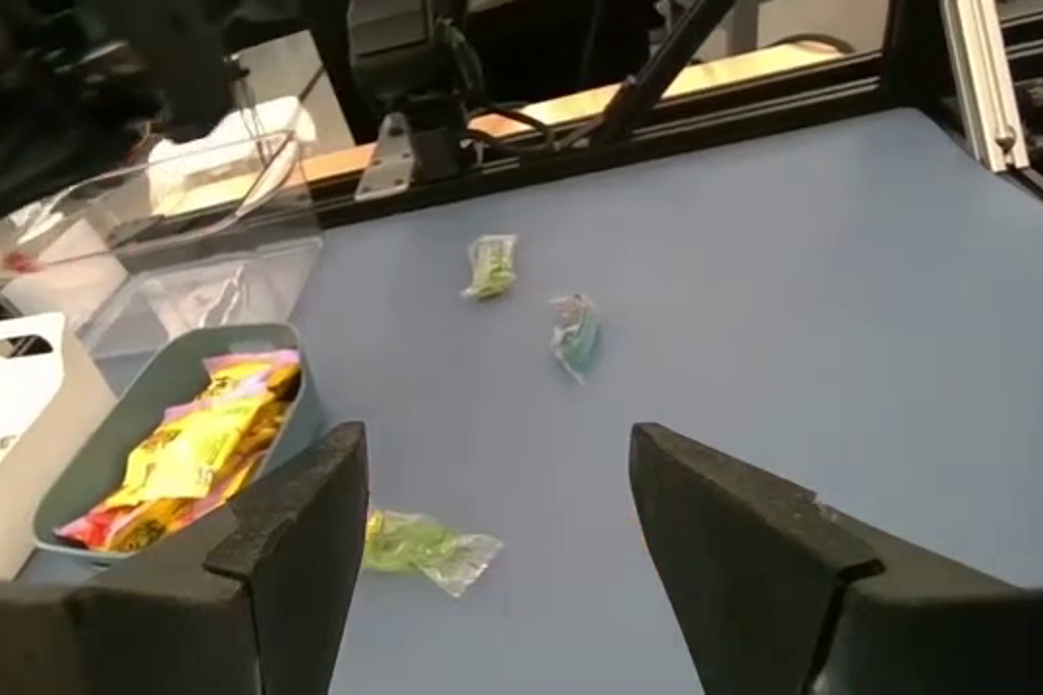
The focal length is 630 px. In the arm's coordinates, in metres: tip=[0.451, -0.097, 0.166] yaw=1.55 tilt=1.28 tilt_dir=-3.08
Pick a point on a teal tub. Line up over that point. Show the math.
Teal tub: pixel (294, 419)
Where the gripper would land: below the image
Error right in the image: about -0.129 m
Error up in the image: about 0.173 m
Image right, in the arm's axes = (cos(yaw), sin(yaw)) = (cos(1.55), sin(1.55)) = (0.021, 1.000)
Image up, in the arm's axes = (-sin(yaw), cos(yaw)) = (-1.000, 0.021)
Move = error right * image right + error up * image up = -0.129 * (0.021, 1.000) + 0.173 * (-1.000, 0.021) = (-0.176, -0.125) m
Goal = tip + move = (0.451, -0.097) + (-0.176, -0.125) = (0.275, -0.222) m
Distance to move = sqrt((-0.176)^2 + (-0.125)^2) = 0.216 m
Lined up before the move (within 0.02 m)? 0.216 >= 0.02, so no
